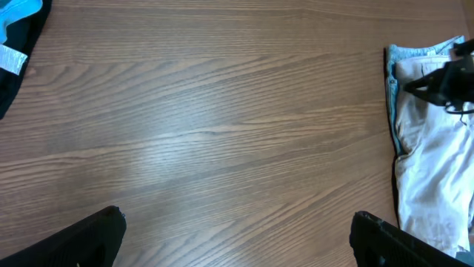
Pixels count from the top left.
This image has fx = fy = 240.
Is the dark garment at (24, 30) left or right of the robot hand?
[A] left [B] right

[A] left

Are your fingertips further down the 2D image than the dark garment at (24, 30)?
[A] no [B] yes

[B] yes

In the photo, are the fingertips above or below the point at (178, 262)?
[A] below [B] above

[B] above

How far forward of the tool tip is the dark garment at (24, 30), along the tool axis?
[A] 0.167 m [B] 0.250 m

[B] 0.250 m

